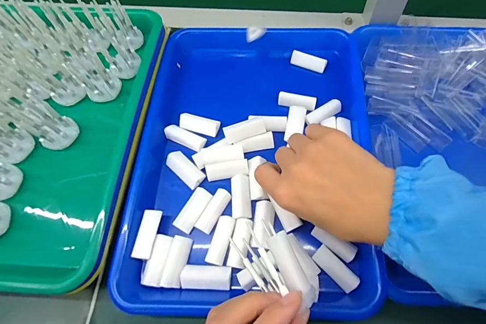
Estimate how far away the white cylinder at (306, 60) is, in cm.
40.2
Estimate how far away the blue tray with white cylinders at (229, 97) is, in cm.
34.5
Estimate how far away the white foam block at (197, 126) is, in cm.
35.9
